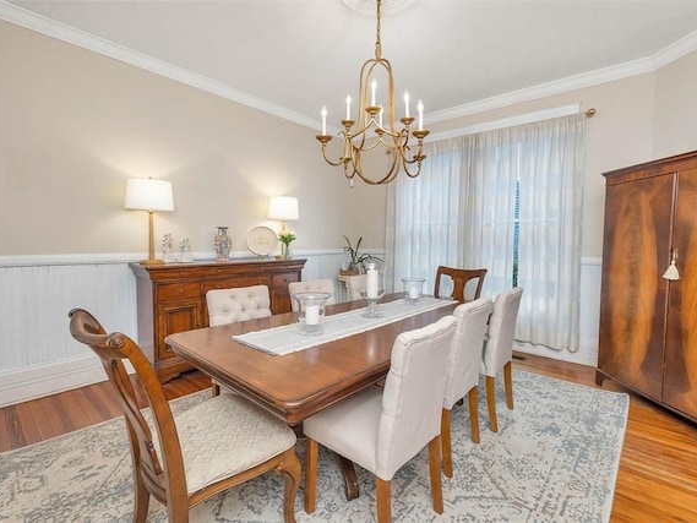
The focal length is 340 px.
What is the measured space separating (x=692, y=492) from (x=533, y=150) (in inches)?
113

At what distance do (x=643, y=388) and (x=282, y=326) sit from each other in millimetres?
2560

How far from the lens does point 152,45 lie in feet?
9.24

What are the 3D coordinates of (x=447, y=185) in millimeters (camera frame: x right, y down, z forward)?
(1174, -890, 3961)

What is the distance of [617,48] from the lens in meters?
2.65

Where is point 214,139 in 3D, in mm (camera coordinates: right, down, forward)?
(-1328, -1229, 3508)

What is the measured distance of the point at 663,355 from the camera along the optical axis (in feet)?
7.19

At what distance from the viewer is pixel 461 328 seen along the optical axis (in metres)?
1.57

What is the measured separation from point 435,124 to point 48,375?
14.5 ft

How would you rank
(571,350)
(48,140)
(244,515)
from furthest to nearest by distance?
(571,350) → (48,140) → (244,515)

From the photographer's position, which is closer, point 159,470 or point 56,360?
point 159,470

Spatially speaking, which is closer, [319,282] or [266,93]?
[319,282]

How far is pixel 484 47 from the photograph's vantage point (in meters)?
2.64

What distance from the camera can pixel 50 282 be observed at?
8.80 feet

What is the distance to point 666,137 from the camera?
2706 mm

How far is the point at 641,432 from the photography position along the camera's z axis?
80.7 inches

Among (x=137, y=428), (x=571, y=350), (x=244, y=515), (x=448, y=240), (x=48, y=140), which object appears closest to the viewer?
(x=137, y=428)

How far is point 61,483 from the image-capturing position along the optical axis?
1.72 m

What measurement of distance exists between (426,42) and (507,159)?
1.54m

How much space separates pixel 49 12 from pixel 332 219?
3169 mm

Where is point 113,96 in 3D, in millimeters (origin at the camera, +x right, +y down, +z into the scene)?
(-1901, -1344, 2884)

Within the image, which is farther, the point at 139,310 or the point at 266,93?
the point at 266,93

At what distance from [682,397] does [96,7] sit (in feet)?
15.1
